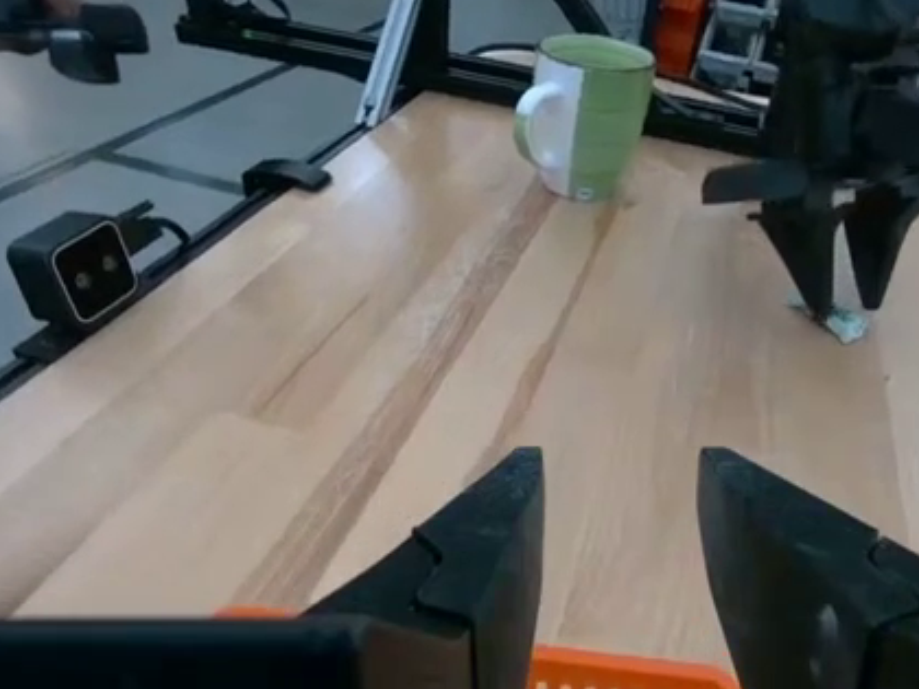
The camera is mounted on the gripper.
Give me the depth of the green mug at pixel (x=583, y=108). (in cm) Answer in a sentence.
The image puts the green mug at pixel (x=583, y=108) at a depth of 48.9 centimetres.
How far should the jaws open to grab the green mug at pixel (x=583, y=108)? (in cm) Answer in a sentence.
The estimated width of the green mug at pixel (x=583, y=108) is 9.0 centimetres.
